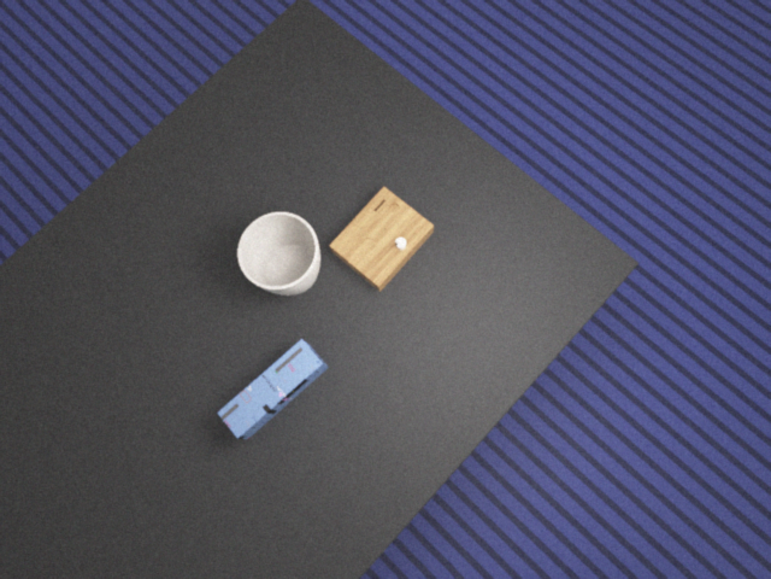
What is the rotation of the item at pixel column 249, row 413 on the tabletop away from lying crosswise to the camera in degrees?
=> 42 deg
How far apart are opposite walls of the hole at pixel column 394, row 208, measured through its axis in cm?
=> 1.9 cm
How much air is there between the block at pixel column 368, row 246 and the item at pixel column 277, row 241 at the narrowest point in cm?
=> 2.4 cm
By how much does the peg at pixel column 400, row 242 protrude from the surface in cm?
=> 1.5 cm
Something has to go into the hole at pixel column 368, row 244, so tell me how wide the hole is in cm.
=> 2.6 cm
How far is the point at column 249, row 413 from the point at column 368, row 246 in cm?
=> 37.2 cm
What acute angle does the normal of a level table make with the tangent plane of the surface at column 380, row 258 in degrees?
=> 90 deg
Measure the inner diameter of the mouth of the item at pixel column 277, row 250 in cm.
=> 13.4 cm
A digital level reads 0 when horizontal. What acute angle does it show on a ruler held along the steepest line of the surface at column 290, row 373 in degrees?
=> 0 deg
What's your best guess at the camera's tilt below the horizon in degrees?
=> 75 deg
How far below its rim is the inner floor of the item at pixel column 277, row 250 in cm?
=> 11.4 cm
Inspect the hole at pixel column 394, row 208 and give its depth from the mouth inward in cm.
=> 0.6 cm
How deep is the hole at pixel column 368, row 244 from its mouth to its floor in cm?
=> 0.3 cm
